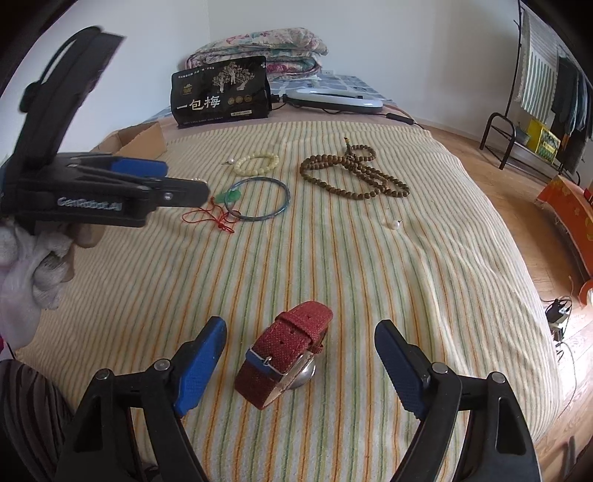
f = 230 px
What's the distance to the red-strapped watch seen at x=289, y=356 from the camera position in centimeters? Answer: 8.8 cm
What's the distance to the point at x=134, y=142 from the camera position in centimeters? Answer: 26.3 cm
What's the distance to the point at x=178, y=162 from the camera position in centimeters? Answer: 30.5 cm
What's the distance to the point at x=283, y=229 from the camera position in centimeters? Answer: 20.4 cm
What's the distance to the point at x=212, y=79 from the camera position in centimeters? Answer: 36.7 cm
